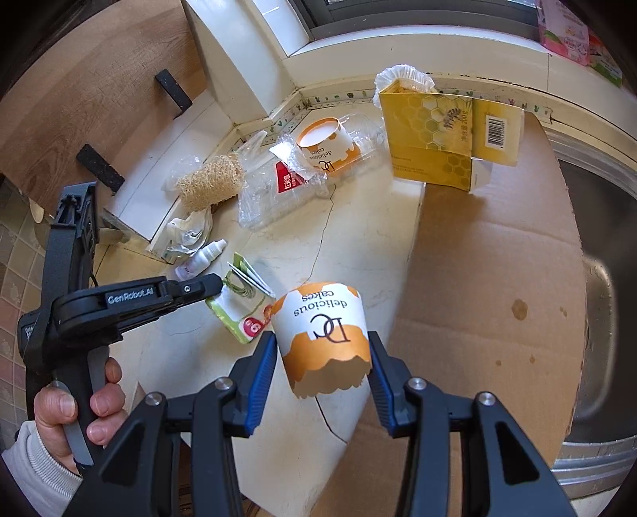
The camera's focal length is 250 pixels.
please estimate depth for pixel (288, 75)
It's about 0.331 m away.
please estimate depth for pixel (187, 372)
It's about 0.223 m away.
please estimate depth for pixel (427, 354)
It's about 0.145 m away.
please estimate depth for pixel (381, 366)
It's about 0.087 m away.
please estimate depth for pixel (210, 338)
It's about 0.230 m away.
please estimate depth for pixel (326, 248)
It's about 0.222 m away.
